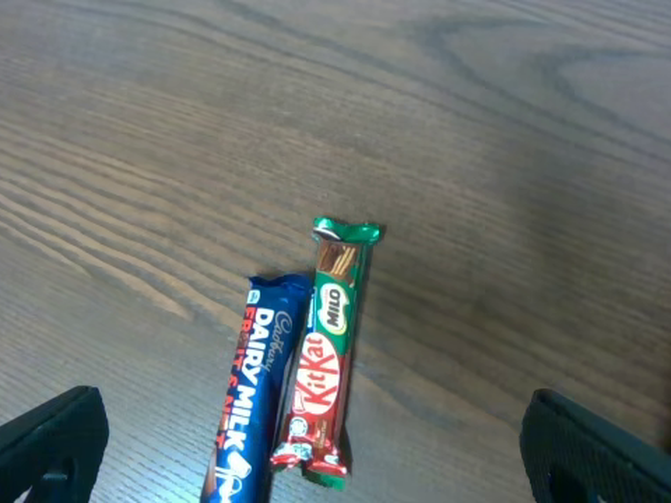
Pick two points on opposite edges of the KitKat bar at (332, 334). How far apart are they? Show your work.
Actual size ≈ 13.7 cm
Edge pixels: (307, 475), (352, 225)
Size in pixels = sqrt((352 - 307)^2 + (475 - 225)^2) = 254 px
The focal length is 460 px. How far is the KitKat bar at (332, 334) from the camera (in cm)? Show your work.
Distance = focal length * actual size / size in pixels = 460 * 13.7 / 254 = 24.8 cm
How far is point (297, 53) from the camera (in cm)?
33.5
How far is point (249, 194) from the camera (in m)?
0.30
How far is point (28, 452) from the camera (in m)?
0.07
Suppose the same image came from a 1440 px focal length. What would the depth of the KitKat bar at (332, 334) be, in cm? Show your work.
Distance = focal length * actual size / size in pixels = 1440 * 13.7 / 254 = 77.7 cm
